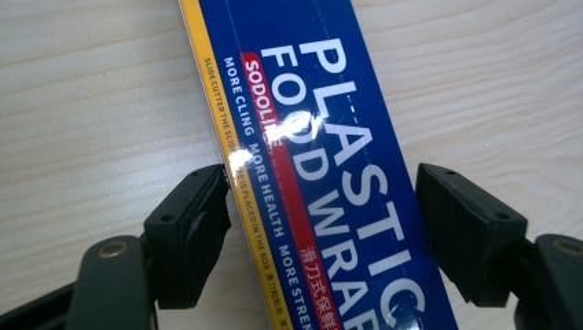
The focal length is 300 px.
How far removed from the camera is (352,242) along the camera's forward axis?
0.08 m

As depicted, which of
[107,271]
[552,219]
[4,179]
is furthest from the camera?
[552,219]

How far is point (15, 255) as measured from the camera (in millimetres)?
109

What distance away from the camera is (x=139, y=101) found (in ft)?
0.41

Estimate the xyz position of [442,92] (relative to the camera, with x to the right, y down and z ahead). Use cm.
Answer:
(7.8, -3.7, 15.4)

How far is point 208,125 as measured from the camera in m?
0.13

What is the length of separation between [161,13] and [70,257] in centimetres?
10.6

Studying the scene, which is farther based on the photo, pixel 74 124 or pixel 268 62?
pixel 74 124

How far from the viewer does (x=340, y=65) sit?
8.9cm

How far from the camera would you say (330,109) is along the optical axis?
0.09m

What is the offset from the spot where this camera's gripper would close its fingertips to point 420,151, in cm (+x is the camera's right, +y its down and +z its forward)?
(5.4, -1.4, 3.4)

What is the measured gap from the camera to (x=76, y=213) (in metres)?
0.11

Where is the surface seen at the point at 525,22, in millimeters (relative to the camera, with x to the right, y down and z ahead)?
(134, -82, 170)

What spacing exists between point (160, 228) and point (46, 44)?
0.353 ft

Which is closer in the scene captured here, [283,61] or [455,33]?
[283,61]

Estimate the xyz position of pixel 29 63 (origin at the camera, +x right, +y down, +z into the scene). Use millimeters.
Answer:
(-103, -40, 117)

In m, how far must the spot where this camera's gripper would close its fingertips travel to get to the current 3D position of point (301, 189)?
0.03

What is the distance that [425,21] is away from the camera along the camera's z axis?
156 millimetres

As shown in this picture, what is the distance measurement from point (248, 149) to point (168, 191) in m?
0.06

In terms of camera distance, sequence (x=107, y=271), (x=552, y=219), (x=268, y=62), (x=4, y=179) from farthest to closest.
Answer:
(x=552, y=219) > (x=4, y=179) > (x=268, y=62) > (x=107, y=271)

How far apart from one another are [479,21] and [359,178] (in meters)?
0.14

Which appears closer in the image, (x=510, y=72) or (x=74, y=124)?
(x=74, y=124)

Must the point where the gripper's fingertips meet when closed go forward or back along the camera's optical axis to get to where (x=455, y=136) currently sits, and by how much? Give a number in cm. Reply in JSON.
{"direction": "forward", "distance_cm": 3.9}

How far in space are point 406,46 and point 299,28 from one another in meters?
0.09

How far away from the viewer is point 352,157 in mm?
85

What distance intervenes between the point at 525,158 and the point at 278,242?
0.511ft

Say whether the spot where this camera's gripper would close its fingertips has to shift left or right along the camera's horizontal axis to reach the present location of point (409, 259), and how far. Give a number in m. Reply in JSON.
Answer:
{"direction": "right", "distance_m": 0.023}
